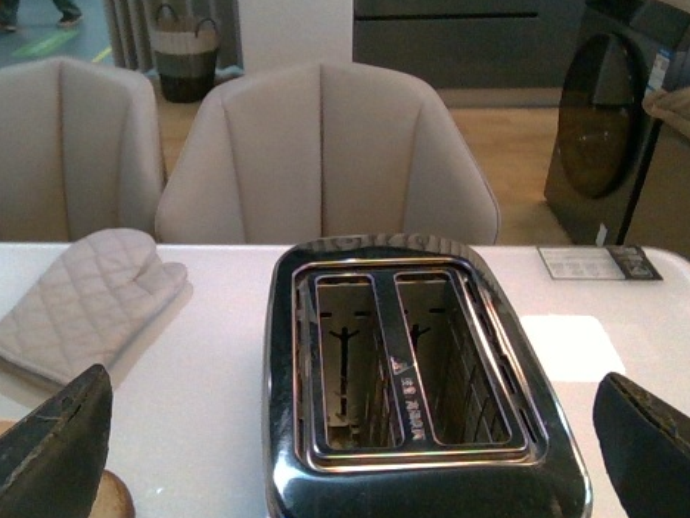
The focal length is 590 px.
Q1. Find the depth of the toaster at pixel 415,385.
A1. About 0.318 m.

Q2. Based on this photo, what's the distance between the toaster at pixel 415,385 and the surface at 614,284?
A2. About 0.502 m.

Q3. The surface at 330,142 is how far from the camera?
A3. About 0.932 m.

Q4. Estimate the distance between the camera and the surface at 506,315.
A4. About 0.373 m.

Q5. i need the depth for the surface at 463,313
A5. About 0.384 m.

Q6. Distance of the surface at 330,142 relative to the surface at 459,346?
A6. About 0.601 m.

